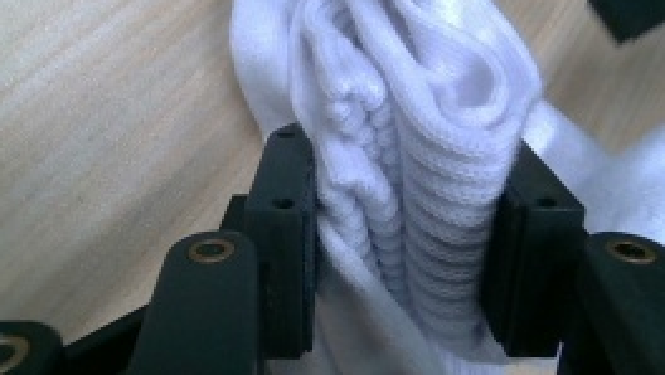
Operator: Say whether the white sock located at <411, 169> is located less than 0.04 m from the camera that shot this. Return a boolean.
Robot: False
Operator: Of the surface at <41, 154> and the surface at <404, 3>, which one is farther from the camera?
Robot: The surface at <41, 154>.
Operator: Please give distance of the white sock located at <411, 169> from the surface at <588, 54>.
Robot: Around 0.116 m.
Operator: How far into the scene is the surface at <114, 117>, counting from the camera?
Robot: Around 0.107 m.
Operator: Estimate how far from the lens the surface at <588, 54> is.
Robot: Around 0.161 m.
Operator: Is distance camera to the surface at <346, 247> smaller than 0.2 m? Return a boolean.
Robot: True
